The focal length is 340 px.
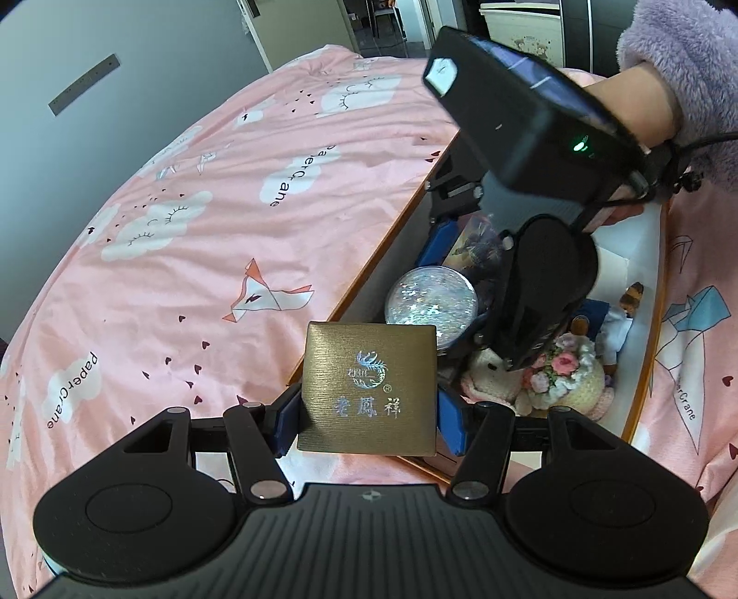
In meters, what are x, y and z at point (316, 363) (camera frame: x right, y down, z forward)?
(-0.023, 0.024, 0.145)

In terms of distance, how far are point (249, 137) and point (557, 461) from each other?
0.906 m

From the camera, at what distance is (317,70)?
93.9cm

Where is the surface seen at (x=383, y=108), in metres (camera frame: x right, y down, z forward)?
(0.027, -0.402, 0.613)

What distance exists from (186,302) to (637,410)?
19.93 inches

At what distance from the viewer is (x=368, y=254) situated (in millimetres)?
365

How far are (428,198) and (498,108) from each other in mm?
188

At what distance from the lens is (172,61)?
50.83 inches

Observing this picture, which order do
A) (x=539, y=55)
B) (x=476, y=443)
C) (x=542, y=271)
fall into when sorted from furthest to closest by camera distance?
(x=539, y=55), (x=542, y=271), (x=476, y=443)

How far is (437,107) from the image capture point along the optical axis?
0.570m

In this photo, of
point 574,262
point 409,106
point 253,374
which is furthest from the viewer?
point 409,106

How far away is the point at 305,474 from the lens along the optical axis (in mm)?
272

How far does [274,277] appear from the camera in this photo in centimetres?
41.3

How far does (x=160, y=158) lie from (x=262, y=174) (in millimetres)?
625

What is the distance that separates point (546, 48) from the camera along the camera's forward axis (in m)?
1.338

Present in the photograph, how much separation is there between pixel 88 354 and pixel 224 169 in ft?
1.558

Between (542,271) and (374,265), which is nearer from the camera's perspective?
(542,271)

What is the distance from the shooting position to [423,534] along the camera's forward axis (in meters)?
0.048

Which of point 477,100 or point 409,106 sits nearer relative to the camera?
point 477,100

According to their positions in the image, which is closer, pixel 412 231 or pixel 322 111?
pixel 412 231

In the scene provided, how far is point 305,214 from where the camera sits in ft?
1.566

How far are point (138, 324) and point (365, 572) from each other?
1.718 feet

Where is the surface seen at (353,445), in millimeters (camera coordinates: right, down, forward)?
(-7, 56, 131)
